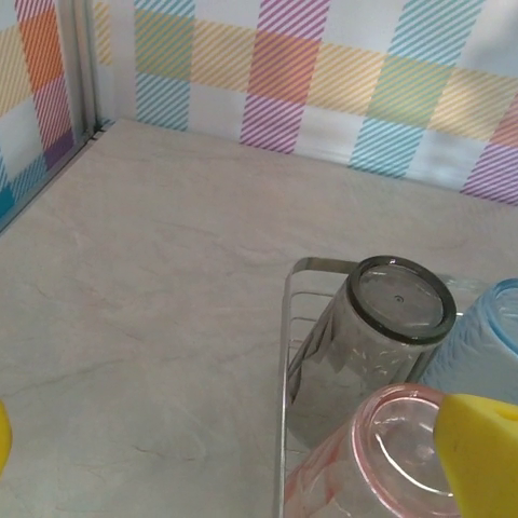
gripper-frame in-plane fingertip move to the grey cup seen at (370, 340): 8 cm right and 6 cm down
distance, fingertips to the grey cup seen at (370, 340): 15 cm
